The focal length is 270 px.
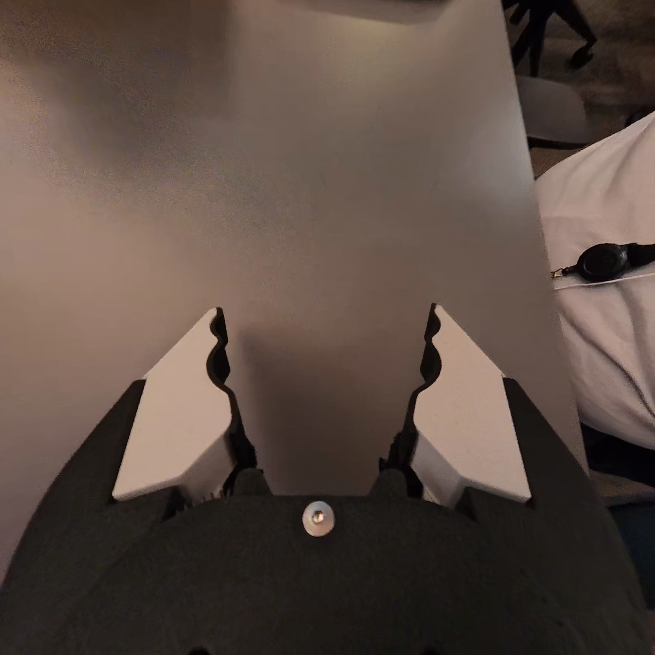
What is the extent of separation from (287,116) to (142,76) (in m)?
0.100

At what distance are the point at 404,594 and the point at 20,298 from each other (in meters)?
0.227

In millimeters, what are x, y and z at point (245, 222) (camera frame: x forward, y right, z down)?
(182, -54, -70)

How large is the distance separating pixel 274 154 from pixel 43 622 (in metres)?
0.223

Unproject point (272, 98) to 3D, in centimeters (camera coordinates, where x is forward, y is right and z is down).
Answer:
(19.8, -3.9, -16.5)

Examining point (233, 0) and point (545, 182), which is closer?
point (233, 0)

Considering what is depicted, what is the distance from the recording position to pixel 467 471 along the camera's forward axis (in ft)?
0.200

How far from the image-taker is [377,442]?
0.564 ft

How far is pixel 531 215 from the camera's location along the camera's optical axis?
0.212m

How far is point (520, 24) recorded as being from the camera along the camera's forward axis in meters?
1.160

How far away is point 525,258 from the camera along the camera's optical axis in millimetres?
206

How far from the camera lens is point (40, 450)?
148 mm

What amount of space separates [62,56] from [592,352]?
465 millimetres

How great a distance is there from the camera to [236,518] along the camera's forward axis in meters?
0.050

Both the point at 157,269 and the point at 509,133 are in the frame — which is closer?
the point at 157,269

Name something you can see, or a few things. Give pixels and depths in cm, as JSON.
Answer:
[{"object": "white shirt", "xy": [602, 212], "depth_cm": 23.5}, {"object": "black badge reel", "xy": [599, 262], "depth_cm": 23.0}, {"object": "bare grey table", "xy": [319, 142], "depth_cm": 19.8}]

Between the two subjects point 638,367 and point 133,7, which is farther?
point 638,367

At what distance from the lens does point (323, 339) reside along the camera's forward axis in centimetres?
17.7
